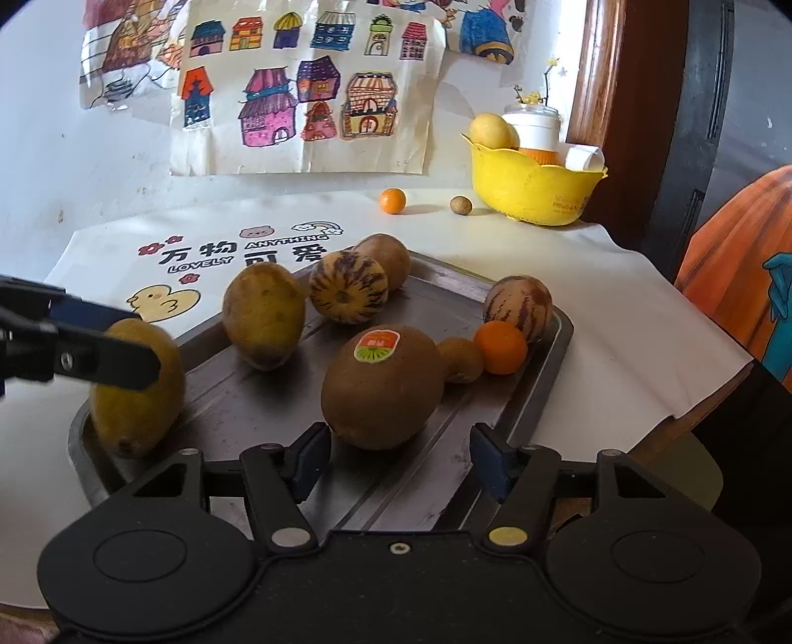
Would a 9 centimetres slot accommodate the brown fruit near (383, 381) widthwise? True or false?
true
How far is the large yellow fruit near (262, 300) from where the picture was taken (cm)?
approximately 19 centimetres
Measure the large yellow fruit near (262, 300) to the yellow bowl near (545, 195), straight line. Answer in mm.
approximately 382 millimetres
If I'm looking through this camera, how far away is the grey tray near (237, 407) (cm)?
approximately 19 centimetres
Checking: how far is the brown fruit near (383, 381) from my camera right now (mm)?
approximately 137 millimetres
